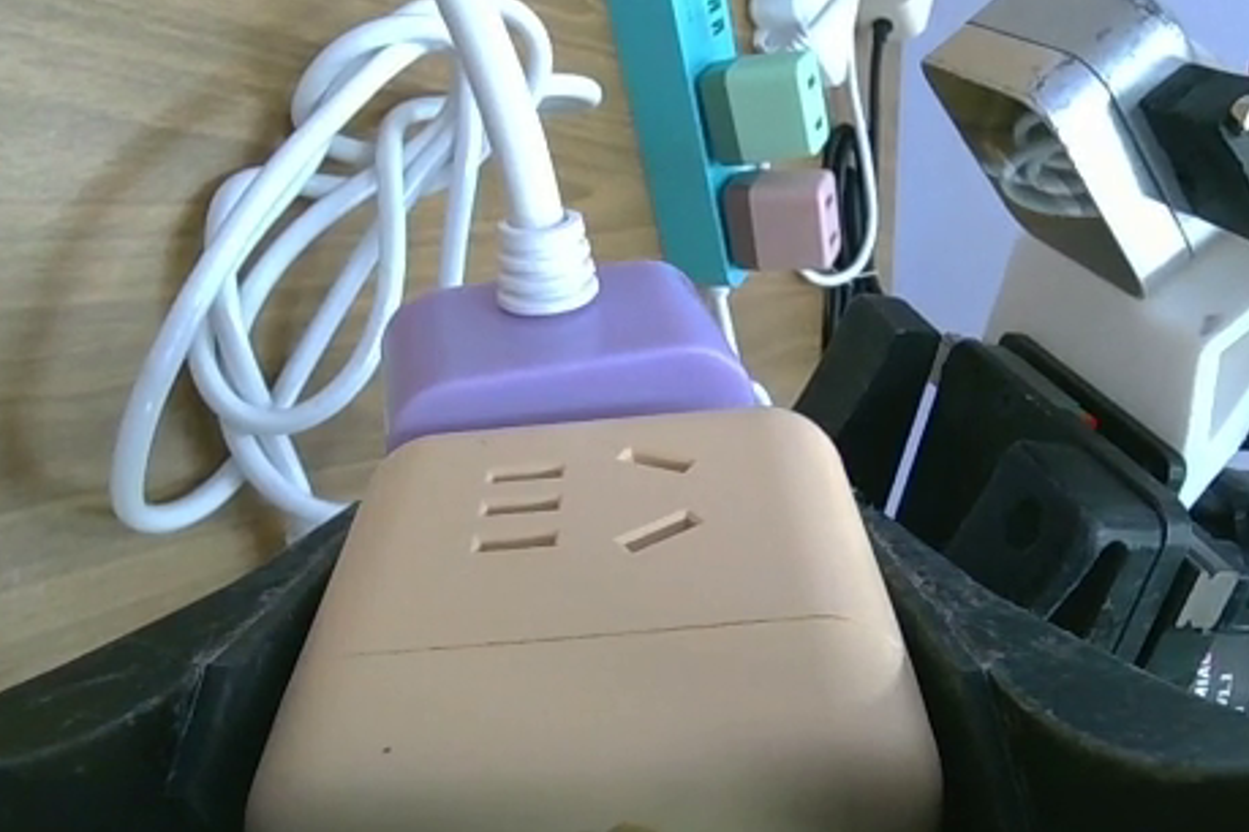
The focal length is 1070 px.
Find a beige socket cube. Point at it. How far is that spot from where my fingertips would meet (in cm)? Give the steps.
Where the fingertips would meet: pixel (621, 523), depth ≈ 14.9 cm
Beige socket cube: pixel (597, 778), depth ≈ 8.0 cm
Ahead = object depth - fingertip depth = 8.0 - 14.9 = -6.9 cm
Right of the fingertips ≈ 0.1 cm
Down from the fingertips ≈ 1.2 cm
Total distance = √(ahead² + right² + down²) = √((-6.9)² + 0.1² + 1.2²) = 7.0 cm
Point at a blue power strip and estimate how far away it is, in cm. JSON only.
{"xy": [670, 17], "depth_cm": 42.8}
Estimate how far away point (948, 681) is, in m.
0.09
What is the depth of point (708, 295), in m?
0.51
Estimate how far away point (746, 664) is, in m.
0.09
